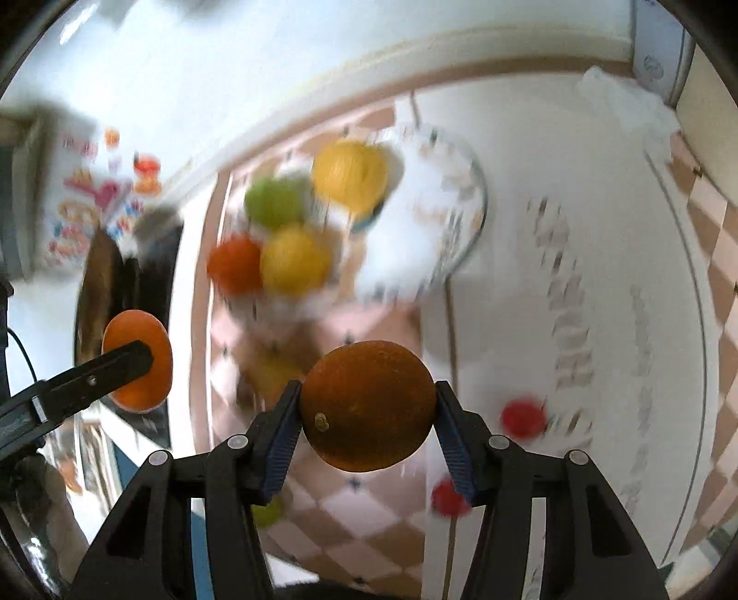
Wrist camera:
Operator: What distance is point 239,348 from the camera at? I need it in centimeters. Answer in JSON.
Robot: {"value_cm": 28.9}
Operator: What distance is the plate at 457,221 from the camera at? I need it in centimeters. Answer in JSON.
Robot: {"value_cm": 19.3}
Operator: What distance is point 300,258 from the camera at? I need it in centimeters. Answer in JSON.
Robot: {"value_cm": 20.7}
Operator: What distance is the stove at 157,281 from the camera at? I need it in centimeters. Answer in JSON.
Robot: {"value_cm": 42.4}
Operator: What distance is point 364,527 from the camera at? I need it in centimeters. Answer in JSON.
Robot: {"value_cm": 19.6}
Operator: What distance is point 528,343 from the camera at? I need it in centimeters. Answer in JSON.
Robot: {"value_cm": 17.1}
